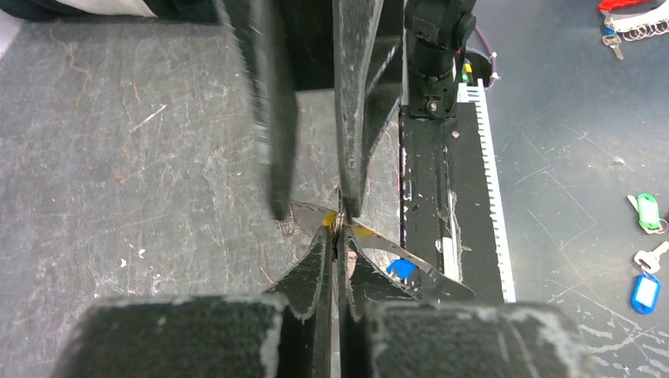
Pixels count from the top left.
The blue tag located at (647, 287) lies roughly 0.436 m from the fingertips.
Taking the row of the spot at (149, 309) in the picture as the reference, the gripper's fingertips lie above it.
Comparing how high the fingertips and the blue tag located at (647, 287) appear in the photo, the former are higher.
